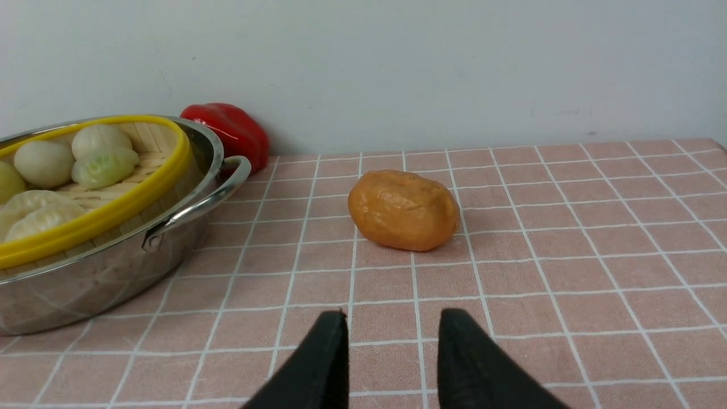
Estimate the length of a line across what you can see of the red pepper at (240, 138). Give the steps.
Physical size ~ 8.7 cm
Endpoints: (201, 104), (267, 162)
Apparent size = sqrt((267 - 201)**2 + (162 - 104)**2) = 88 px
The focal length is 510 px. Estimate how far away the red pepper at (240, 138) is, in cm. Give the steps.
Depth = focal length * physical size / apparent size = 510 * 8.7 / 88 = 50.4 cm
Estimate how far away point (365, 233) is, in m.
0.414
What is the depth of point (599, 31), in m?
0.496
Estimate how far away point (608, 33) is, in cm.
49.7
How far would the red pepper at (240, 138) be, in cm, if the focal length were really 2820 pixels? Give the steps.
Depth = focal length * physical size / apparent size = 2820 * 8.7 / 88 = 278.8 cm
